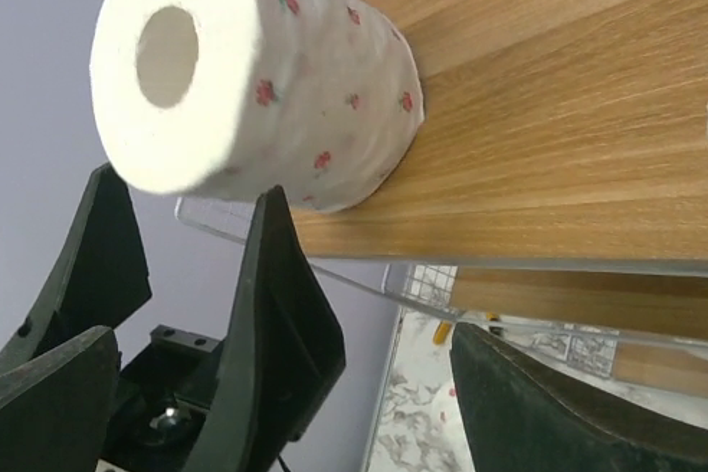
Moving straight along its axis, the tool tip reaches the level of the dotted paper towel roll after 8.8cm.
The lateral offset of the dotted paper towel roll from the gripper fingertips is 1.3cm left.
